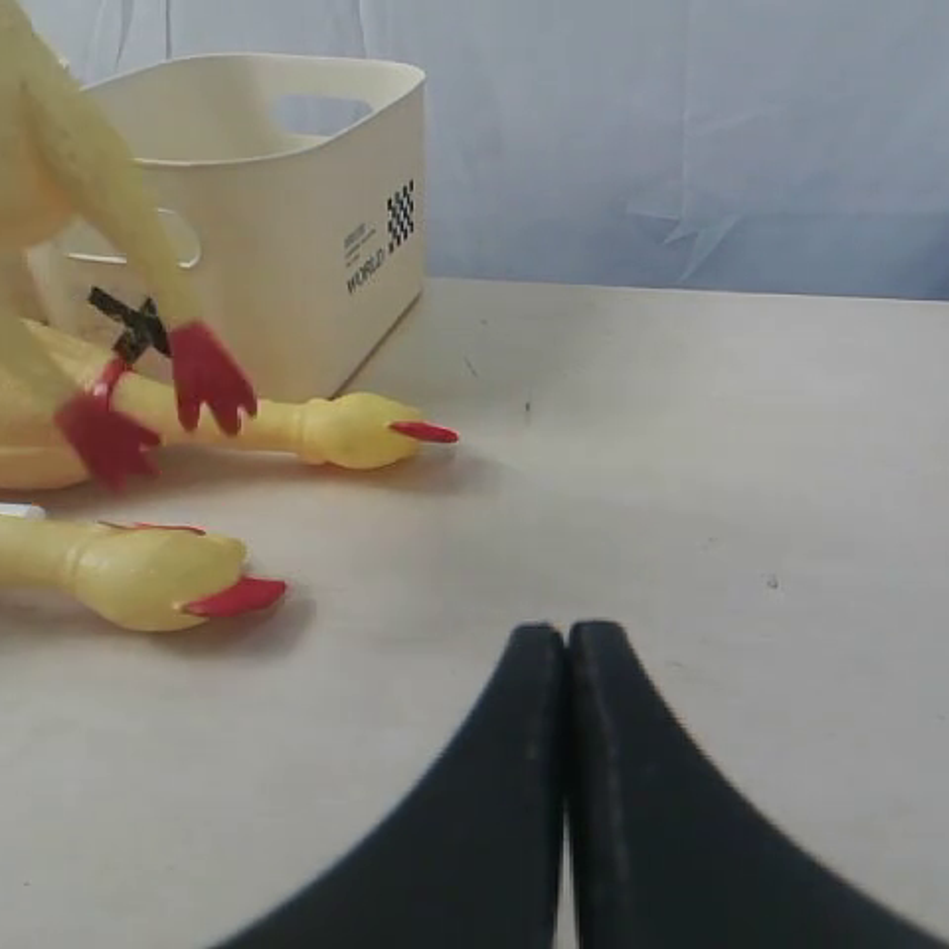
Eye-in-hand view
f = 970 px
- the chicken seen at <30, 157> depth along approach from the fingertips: 223 millimetres.
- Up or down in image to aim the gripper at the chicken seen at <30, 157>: Up.
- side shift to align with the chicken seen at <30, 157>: Left 167 millimetres.
